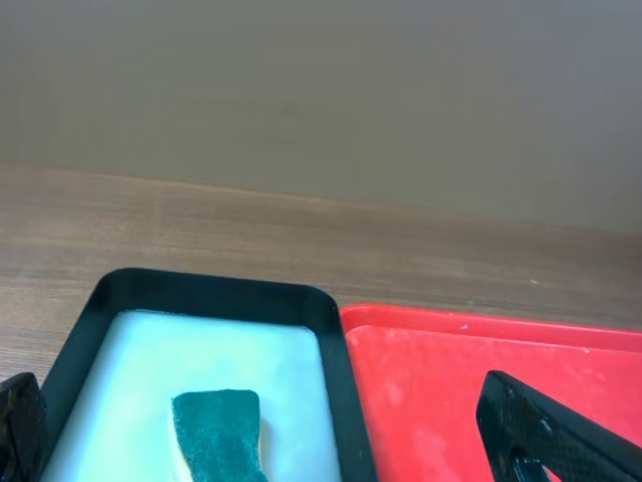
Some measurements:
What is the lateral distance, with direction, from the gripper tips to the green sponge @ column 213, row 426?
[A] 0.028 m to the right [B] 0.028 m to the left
[B] 0.028 m to the left
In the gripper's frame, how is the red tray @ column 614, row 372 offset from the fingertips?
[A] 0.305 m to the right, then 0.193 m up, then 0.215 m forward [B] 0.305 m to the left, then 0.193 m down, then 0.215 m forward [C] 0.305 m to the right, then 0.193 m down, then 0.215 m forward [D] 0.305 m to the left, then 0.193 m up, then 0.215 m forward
[C] 0.305 m to the right, then 0.193 m down, then 0.215 m forward
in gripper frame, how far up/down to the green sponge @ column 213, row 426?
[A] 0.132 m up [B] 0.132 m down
[B] 0.132 m down
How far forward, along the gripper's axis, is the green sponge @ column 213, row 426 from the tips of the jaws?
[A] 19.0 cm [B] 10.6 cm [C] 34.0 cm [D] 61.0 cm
[B] 10.6 cm
